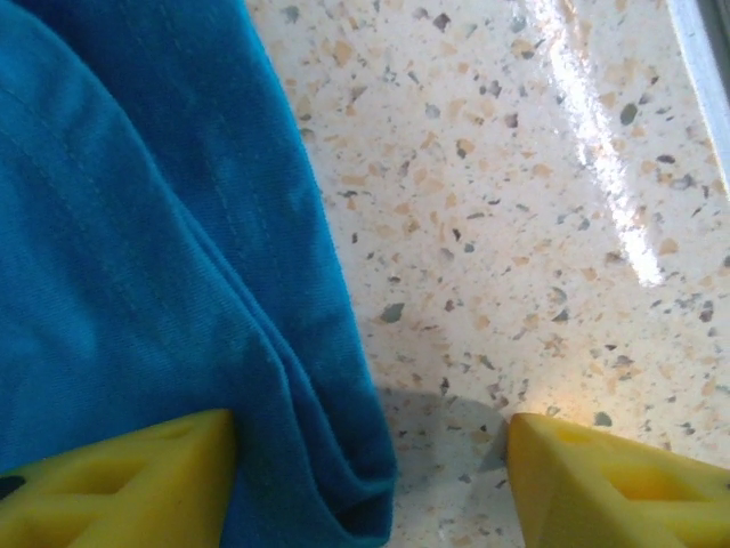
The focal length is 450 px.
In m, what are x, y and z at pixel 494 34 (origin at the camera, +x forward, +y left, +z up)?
(0.073, -0.021, 0.039)

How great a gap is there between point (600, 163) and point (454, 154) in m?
0.025

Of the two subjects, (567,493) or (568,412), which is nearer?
(567,493)

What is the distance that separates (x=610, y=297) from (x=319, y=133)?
0.061m

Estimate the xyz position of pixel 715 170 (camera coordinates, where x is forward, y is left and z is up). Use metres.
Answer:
(0.075, -0.060, 0.017)

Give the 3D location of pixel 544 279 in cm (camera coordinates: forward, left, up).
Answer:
(8.2, -3.3, -0.1)

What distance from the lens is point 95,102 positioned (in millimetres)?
76

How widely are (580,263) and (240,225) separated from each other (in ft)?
0.205

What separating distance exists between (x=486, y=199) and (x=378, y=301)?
0.028 meters

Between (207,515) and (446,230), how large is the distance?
0.067m

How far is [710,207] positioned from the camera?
3.00 inches

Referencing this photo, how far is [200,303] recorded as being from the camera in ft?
0.280

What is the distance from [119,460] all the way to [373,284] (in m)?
0.052

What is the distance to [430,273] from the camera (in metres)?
0.084

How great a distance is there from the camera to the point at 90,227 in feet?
0.274

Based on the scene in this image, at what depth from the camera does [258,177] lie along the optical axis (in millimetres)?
79

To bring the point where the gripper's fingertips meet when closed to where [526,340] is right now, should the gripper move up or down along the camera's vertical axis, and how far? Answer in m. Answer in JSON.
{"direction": "up", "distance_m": 0.021}

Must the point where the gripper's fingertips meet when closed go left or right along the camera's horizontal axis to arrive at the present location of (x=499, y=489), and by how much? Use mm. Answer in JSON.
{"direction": "right", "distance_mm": 27}

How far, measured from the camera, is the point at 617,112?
0.074 m

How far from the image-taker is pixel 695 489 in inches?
2.45

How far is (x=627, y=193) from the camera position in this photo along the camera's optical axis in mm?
77

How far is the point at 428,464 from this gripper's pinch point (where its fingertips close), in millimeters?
14

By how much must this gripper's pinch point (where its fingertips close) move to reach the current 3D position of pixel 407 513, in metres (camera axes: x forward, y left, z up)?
(0.005, -0.008, -0.019)
